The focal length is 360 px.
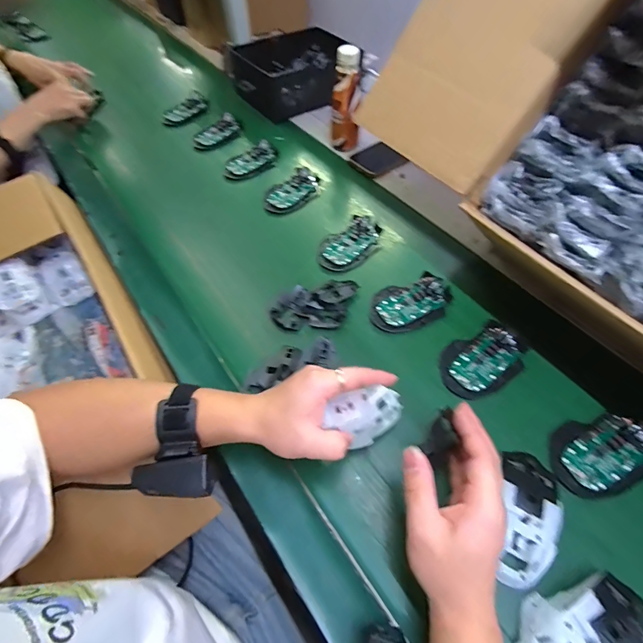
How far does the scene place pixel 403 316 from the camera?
47.6 cm

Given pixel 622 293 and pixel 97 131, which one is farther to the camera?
pixel 97 131

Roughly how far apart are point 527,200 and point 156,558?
584 millimetres

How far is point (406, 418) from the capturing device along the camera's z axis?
0.419m

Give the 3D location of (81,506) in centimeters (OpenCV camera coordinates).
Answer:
(-24.1, 18.5, 35.9)

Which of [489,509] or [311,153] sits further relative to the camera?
[311,153]

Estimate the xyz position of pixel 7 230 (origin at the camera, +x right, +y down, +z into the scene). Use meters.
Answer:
(-0.577, -0.168, 0.645)

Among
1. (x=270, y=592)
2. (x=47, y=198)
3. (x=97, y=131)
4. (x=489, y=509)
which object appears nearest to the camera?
(x=489, y=509)

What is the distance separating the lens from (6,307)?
508 mm

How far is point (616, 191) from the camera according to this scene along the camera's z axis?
1.169 feet

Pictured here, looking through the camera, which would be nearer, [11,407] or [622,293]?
[11,407]

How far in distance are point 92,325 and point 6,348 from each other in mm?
113

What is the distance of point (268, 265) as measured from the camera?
2.593ft

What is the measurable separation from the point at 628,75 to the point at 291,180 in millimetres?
455

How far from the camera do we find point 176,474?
1.055ft

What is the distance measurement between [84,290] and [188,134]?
41.1 cm

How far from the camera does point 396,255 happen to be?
54.4cm

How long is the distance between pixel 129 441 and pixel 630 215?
21.10 inches

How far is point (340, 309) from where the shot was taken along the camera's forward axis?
1.574ft

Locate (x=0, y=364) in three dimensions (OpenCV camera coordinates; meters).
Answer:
(-0.428, 0.058, 0.473)

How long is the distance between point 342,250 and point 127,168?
498 millimetres

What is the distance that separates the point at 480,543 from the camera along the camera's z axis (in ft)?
0.876

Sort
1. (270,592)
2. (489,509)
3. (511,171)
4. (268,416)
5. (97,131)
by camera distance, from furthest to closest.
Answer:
(97,131), (270,592), (511,171), (268,416), (489,509)
